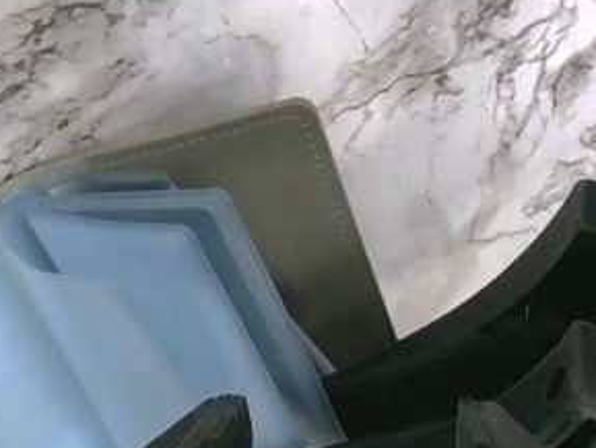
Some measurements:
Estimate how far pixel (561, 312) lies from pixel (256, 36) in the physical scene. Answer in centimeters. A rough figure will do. 12
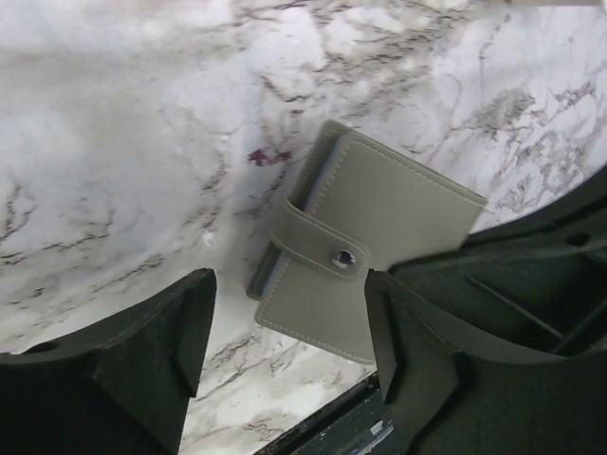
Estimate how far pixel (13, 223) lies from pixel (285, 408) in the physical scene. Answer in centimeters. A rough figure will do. 21
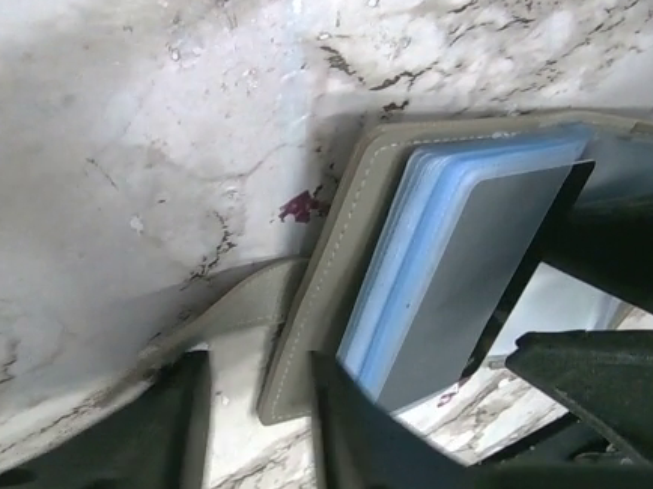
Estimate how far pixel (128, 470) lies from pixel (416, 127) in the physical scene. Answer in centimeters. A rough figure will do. 10
